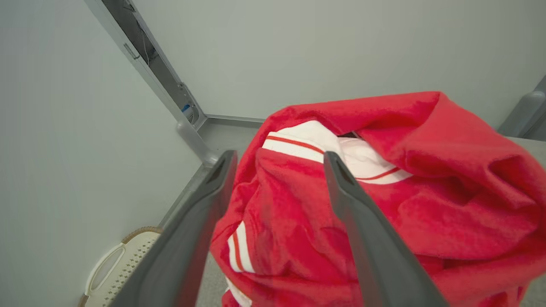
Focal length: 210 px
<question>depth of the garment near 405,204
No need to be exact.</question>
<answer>125 millimeters</answer>
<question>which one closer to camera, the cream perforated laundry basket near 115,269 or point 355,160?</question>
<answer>point 355,160</answer>
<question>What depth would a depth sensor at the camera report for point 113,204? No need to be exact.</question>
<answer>484 millimeters</answer>
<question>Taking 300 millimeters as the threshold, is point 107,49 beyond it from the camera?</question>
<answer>yes</answer>
